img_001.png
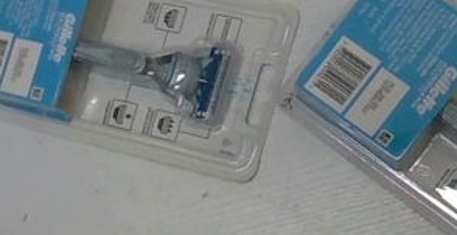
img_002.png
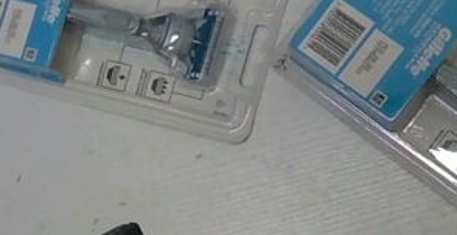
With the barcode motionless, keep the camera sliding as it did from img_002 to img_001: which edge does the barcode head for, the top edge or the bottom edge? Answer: the bottom edge
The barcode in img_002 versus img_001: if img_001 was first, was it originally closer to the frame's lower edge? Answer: yes
